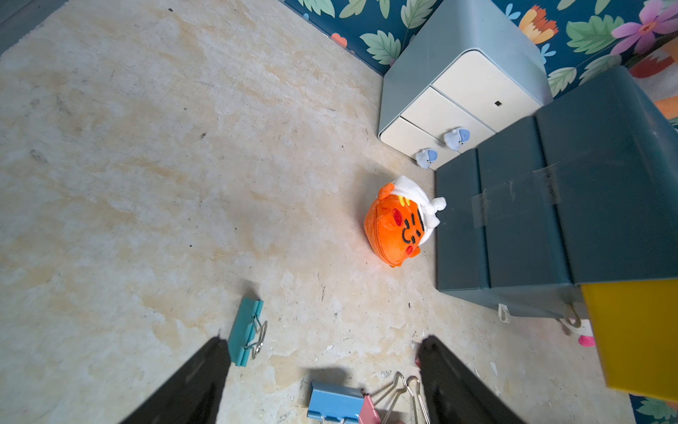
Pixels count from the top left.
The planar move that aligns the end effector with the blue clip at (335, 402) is 6 mm to the right and 163 mm down.
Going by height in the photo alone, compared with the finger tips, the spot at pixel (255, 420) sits lower.
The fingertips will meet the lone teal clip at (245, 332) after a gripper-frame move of 75 mm to the left, 97 mm down and 82 mm forward.
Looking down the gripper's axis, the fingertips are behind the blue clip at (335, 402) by 62 mm.
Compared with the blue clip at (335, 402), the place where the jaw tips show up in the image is higher.
